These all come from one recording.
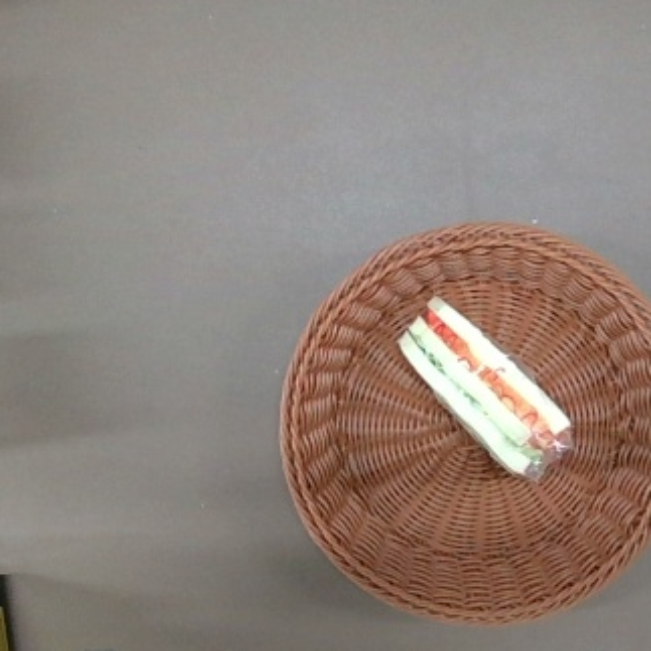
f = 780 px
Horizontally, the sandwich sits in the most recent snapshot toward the right.
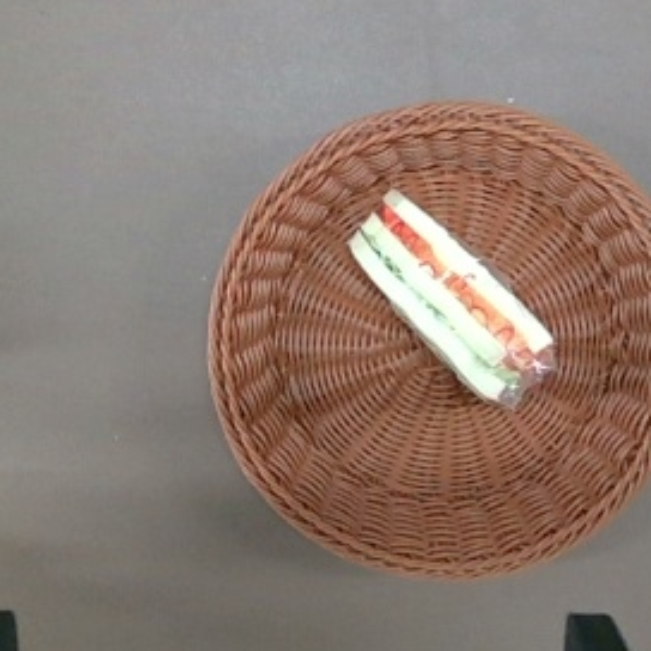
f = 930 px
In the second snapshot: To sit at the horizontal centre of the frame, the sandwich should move left.
